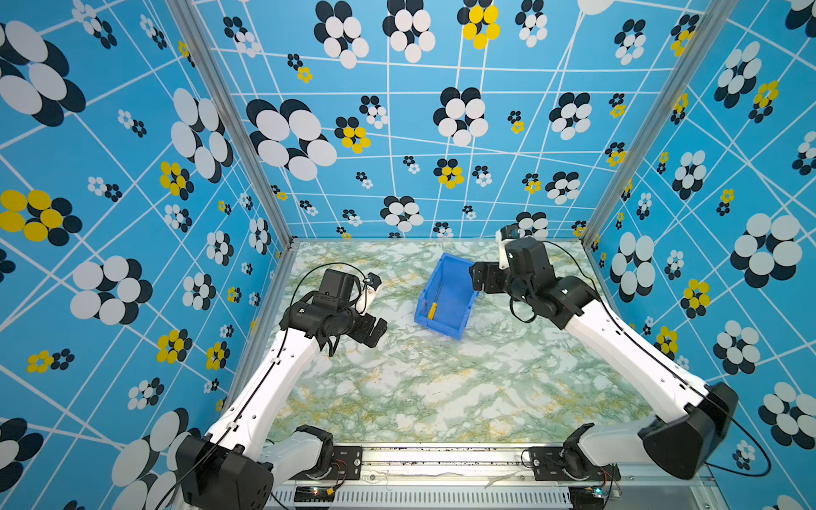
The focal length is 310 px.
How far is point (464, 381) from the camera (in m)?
0.88
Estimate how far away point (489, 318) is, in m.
1.01
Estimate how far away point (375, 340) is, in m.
0.69
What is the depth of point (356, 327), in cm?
67.5
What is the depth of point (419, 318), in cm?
94.8
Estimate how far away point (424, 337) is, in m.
0.96
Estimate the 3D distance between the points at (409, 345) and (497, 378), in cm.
27.0
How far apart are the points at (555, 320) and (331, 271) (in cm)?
41.2
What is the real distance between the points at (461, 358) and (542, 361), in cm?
23.5
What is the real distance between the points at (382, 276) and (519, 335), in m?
0.50
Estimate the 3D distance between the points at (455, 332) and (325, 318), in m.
0.48
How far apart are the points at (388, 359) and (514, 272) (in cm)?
50.1
